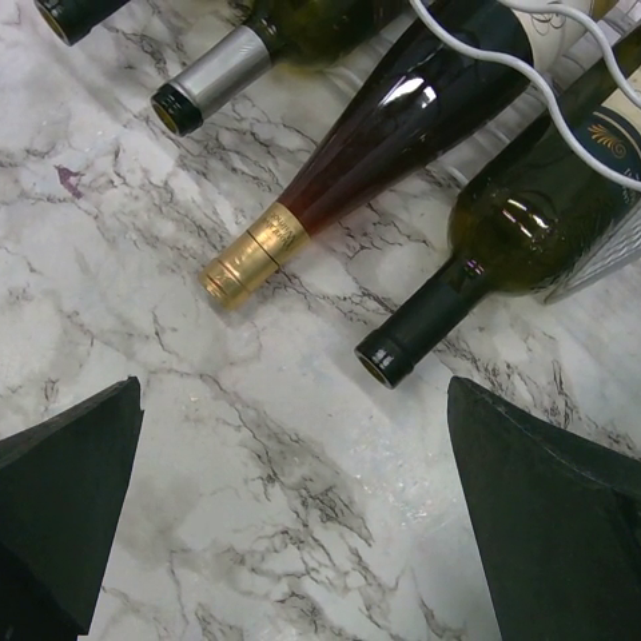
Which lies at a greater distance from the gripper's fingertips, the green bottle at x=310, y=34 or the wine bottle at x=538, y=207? green bottle
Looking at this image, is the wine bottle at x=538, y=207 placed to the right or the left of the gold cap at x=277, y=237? right
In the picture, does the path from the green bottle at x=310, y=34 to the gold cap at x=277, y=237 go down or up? down
